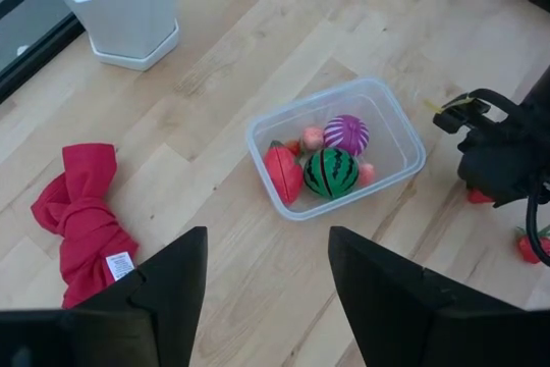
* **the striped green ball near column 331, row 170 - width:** 5.9 cm
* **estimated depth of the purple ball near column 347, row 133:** 39.7 cm
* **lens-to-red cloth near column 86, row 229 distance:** 34.7 cm
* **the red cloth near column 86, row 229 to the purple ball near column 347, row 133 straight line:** 31.6 cm
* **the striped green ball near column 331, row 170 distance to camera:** 36.5 cm
